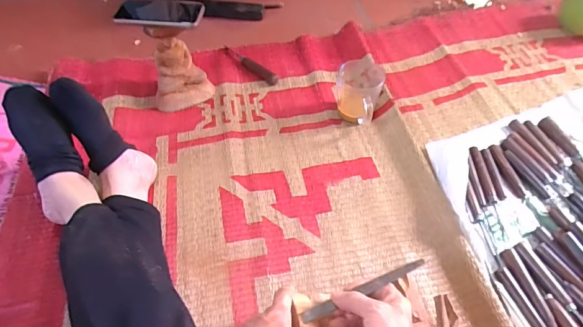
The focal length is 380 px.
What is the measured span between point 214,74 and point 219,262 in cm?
42.3

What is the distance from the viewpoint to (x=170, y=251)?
601mm

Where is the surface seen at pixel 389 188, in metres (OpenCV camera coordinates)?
(0.175, 0.045, 0.678)

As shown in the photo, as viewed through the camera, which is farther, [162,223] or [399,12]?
[399,12]

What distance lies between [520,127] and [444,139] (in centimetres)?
15.4

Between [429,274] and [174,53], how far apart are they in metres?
0.598

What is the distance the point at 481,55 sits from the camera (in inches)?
34.82

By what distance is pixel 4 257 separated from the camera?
0.569 metres

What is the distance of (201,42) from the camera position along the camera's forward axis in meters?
0.879

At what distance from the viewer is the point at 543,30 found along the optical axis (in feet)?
3.097

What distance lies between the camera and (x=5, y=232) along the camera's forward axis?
0.598 metres

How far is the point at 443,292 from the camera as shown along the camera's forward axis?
567 mm

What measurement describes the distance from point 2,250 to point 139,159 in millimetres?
238

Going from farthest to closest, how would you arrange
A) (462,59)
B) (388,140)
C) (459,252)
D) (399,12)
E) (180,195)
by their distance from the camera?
(399,12)
(462,59)
(388,140)
(180,195)
(459,252)

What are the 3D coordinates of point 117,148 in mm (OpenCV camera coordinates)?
(-278, -24, 609)

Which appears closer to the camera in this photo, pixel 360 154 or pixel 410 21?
pixel 360 154

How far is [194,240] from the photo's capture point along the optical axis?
0.612 meters

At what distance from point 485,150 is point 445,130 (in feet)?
0.284

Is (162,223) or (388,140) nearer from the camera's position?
(162,223)

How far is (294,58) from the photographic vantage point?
870 millimetres

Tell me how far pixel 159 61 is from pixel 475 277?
0.660 meters

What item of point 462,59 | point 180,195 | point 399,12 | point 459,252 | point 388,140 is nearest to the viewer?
point 459,252

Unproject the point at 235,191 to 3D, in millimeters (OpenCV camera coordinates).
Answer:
(-98, 48, 667)
